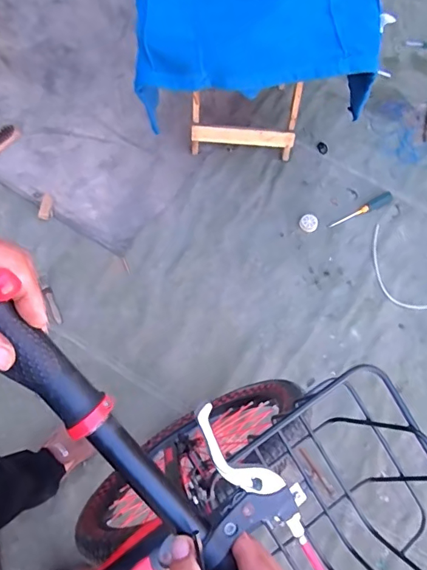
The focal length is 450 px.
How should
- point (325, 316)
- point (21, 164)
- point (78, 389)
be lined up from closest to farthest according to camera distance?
1. point (78, 389)
2. point (325, 316)
3. point (21, 164)

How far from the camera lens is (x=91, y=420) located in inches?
11.35

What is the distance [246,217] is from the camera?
4.360ft

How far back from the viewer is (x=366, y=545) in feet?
3.496

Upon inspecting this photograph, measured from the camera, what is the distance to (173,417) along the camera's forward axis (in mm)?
1174

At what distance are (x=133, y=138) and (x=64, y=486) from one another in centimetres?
99.7

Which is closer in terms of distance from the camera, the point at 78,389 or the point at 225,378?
the point at 78,389

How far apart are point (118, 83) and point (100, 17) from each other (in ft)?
0.865

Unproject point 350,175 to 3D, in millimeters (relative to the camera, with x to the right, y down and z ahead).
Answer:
(408, -326, 1360)

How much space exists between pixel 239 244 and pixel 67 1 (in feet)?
3.429

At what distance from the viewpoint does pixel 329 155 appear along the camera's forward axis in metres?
1.380

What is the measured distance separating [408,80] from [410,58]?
78 mm

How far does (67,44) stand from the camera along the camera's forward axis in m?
1.528

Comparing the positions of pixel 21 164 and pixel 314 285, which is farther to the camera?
pixel 21 164

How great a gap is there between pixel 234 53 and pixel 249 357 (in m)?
0.715

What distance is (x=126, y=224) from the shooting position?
52.54 inches

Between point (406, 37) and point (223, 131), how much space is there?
2.332ft

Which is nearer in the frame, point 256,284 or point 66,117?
point 256,284

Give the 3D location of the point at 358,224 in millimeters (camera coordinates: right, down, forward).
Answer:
(422, -175, 1320)

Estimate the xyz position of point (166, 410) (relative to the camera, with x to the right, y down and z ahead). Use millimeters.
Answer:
(-123, 326, 1178)

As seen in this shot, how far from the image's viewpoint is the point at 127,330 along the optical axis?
1226mm

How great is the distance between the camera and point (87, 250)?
1.319 metres

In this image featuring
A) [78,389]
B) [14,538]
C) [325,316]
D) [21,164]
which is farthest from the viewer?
[21,164]
